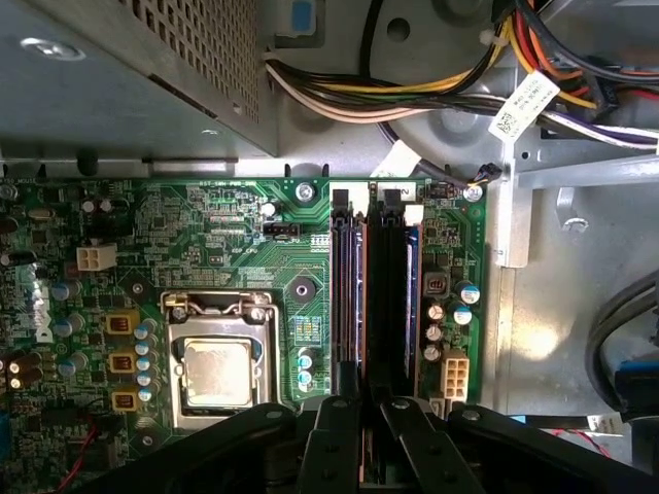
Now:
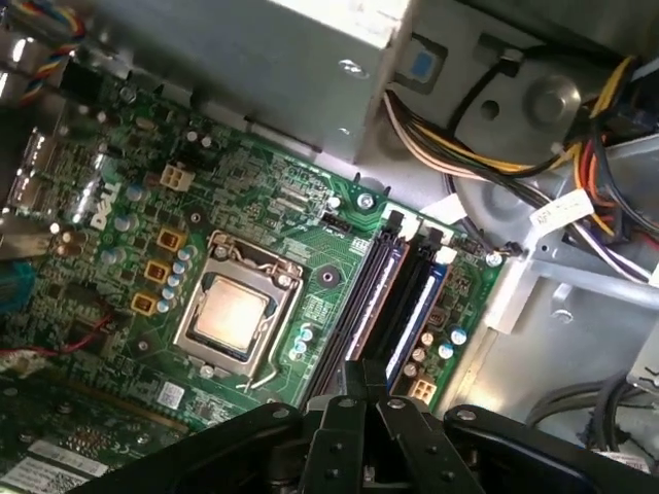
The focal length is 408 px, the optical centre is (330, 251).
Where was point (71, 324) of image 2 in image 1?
[66, 450]
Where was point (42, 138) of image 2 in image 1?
out of view
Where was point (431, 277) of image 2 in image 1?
[409, 244]
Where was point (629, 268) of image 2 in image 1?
[631, 135]
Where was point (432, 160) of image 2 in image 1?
[357, 114]
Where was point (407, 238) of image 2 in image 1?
[363, 213]
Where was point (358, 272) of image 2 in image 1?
[331, 271]
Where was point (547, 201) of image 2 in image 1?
[503, 102]
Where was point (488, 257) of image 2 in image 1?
[466, 193]
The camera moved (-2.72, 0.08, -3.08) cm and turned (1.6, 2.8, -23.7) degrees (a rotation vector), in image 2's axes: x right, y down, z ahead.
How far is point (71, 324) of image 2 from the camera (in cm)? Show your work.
Match in image 1: (66, 450)
Lens distortion: small
With the camera's turn undone = (66, 450) rotated by (-1.6, -2.8, 23.7) degrees = (-30, 338)
Shift in x = -30 - 71 = -101 px
Pixels from centre = -30 - 330 = -360 px
Depth = (focal length * move right - pixels from centre * move ahead) / shift = (408 * (-2.72) - (-360) * (-3.08)) / (-101) = (-1109.76 - 1108.8) / (-101) = -2218.56 / (-101) = 22.0 cm
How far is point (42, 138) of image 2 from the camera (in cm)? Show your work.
Match in image 1: out of view, so can't triangulate
Depth by eye ~ 20.5 cm
